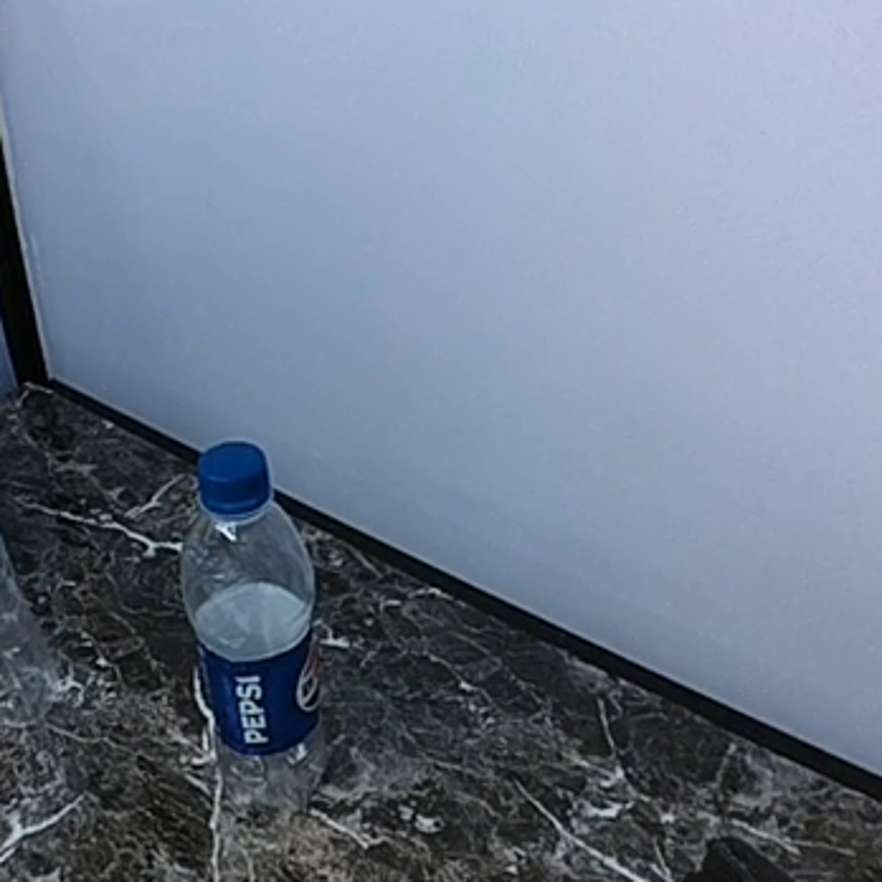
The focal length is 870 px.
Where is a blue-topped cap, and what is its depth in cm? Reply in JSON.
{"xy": [231, 470], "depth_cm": 36.0}
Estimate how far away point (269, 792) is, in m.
0.482
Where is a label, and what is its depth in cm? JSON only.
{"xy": [267, 698], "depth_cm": 41.3}
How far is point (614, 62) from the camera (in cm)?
40.4
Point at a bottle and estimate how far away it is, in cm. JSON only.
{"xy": [244, 571], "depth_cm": 37.6}
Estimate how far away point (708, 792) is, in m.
0.468
